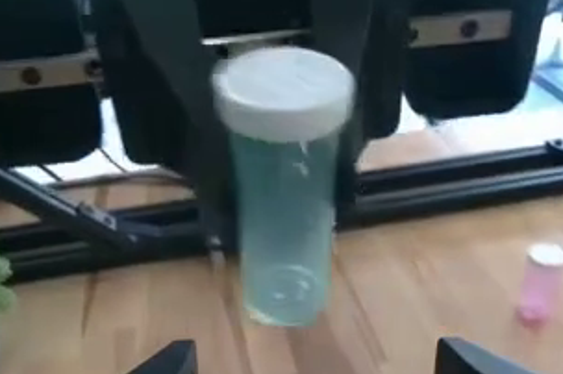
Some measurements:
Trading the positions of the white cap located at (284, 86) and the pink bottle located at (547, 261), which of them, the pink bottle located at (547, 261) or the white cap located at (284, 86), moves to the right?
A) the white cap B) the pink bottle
A) the white cap
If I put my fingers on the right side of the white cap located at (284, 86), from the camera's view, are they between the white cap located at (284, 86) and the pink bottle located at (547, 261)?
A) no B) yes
B) yes
